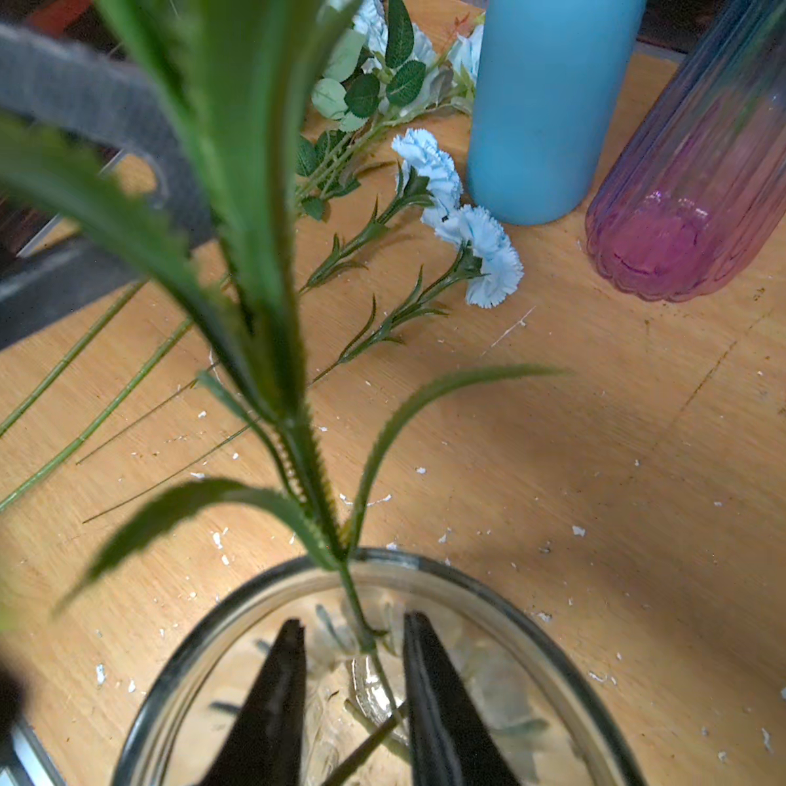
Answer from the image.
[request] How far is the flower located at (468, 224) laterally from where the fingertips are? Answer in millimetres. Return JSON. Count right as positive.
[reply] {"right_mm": 84}
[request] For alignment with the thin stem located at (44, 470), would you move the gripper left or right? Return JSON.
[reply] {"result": "left"}
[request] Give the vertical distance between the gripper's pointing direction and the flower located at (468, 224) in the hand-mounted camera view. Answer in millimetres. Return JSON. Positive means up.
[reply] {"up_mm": 47}
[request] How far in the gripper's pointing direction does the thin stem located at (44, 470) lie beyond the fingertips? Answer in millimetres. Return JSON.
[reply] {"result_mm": 228}
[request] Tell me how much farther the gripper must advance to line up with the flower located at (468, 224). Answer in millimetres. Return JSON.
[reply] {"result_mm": 258}
